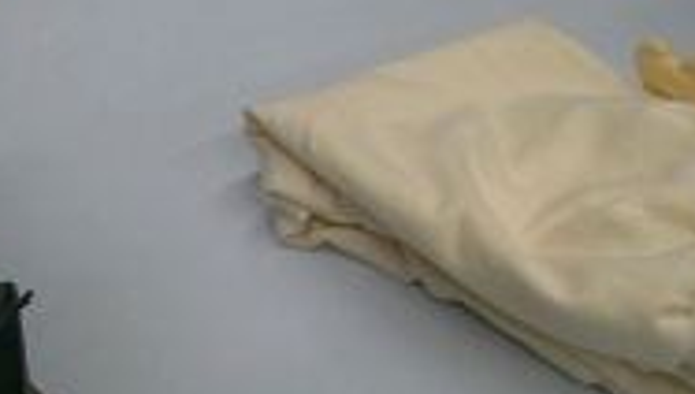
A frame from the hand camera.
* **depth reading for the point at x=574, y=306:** 237 mm
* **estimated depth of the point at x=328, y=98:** 315 mm
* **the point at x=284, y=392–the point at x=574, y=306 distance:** 94 mm
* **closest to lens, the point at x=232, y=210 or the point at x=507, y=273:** the point at x=507, y=273
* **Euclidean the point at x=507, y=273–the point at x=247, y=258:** 99 mm
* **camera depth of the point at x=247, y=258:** 296 mm
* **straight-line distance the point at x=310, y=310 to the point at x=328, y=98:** 84 mm
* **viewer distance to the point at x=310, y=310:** 283 mm
